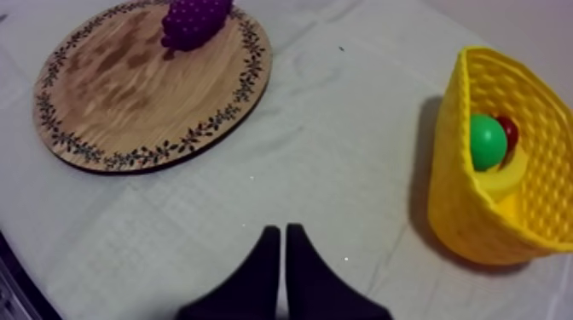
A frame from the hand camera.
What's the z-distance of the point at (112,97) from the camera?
The point at (112,97) sits about 13.1 inches away.
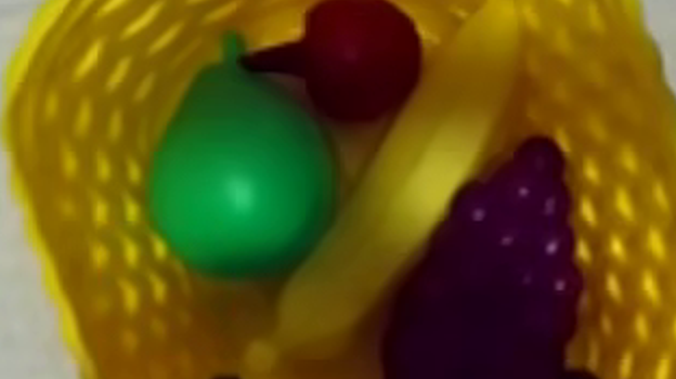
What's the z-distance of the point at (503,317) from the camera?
The point at (503,317) sits about 10.7 inches away.
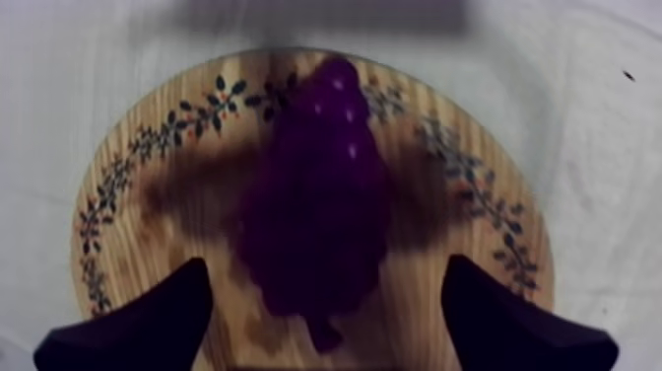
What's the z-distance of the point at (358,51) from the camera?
The point at (358,51) sits about 7.1 inches away.
